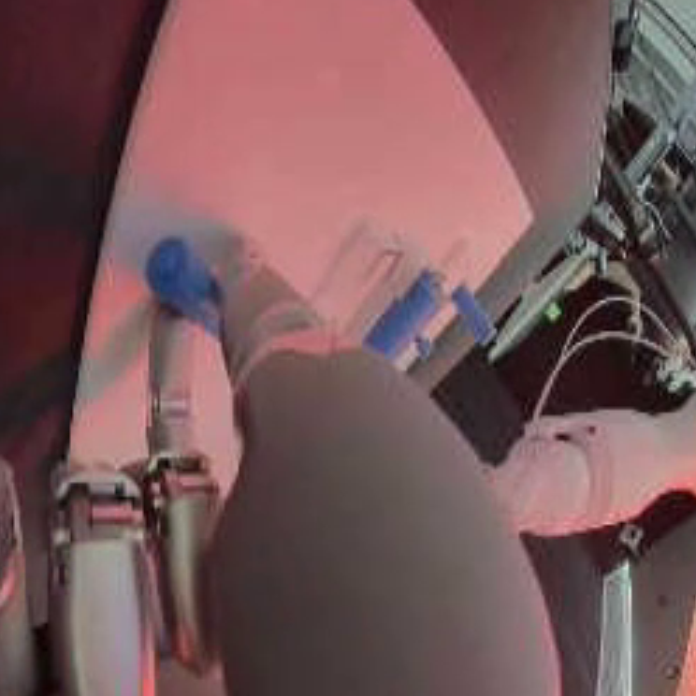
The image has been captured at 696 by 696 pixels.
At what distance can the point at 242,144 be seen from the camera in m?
0.100

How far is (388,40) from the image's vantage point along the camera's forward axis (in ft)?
0.357

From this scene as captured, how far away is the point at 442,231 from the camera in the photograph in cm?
22.9

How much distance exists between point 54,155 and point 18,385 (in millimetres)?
69

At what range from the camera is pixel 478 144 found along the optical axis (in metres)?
0.188

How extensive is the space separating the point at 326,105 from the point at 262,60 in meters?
0.027

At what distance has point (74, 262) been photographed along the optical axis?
0.288 feet

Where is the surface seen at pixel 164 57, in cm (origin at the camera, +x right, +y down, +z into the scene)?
(-3.7, -5.4, 7.0)

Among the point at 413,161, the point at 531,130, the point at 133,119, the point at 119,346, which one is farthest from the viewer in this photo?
the point at 531,130

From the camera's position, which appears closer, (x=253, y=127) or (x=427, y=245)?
(x=253, y=127)

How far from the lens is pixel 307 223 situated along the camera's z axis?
0.456 feet

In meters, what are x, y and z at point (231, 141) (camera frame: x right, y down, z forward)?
(-0.029, -0.047, 0.097)

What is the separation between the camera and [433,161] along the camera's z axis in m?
0.169

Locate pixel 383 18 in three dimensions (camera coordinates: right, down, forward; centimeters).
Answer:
(1.5, -7.9, 10.2)

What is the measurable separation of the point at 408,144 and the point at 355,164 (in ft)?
0.092

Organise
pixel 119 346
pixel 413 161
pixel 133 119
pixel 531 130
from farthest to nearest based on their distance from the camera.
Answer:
pixel 531 130
pixel 413 161
pixel 119 346
pixel 133 119

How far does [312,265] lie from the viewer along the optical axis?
0.524 feet

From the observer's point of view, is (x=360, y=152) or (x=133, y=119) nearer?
(x=133, y=119)

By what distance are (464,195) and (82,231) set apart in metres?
0.194

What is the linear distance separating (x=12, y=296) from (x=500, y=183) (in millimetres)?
264

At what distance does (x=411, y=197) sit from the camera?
0.581ft

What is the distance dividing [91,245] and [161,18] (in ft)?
0.175

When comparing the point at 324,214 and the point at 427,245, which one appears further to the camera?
the point at 427,245
